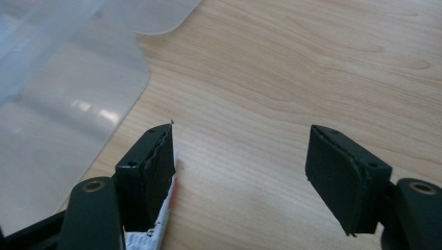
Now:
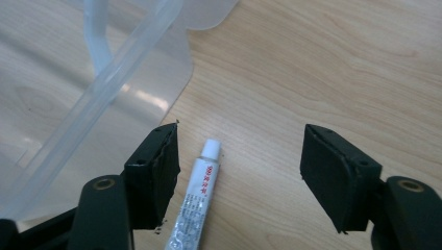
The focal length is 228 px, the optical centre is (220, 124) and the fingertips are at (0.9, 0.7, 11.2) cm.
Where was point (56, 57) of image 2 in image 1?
out of view
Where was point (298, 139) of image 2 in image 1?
[268, 143]
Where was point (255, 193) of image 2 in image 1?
[222, 210]
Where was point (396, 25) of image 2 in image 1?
[359, 23]
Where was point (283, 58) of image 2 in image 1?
[246, 61]
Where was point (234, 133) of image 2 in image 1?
[195, 142]
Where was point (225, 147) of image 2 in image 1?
[185, 158]
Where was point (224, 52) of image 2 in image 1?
[183, 58]
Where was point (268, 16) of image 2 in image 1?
[229, 20]
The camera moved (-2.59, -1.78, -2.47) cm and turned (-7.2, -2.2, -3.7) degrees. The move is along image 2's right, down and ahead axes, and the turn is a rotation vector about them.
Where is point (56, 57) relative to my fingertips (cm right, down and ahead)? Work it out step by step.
Match in image 1: out of view, so can't triangulate
Depth by eye ≈ 23.2 cm
Right of the camera ≈ -16.9 cm
Down from the camera ≈ -6.9 cm
Offset = (right, down, depth) − fingertips = (-16.9, -6.9, 23.2) − (0.9, 0.7, 11.2) = (-17.8, -7.6, 12.0) cm
Is that point where the fingertips would close? no
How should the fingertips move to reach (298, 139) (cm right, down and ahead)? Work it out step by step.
Match in image 1: (268, 143)
Lens distortion: small
With the camera's turn undone = (268, 143) rotated by (7.2, 2.2, 3.7) degrees = (277, 118)
Parallax in x = 277 − 298 = -21 px
Pixels from centre = 277 − 220 = 57 px
Depth = (focal length × move right − pixels from centre × move ahead) / parallax = (228 × (-2.59) − 57 × (-2.47)) / (-21) = (-590.52 − (-140.79)) / (-21) = -449.73 / (-21) = 21.4 cm
Right of the camera = (x − centre x) × depth / focal length = (298 − 220) × 21.4 / 228 = 7.3 cm
Down from the camera = (y − centre y) × depth / focal length = (139 − 124) × 21.4 / 228 = 1.4 cm
Offset = (right, down, depth) − fingertips = (7.3, 1.4, 21.4) − (0.9, 0.7, 11.2) = (6.4, 0.7, 10.2) cm
Is that point where the fingertips would close? no
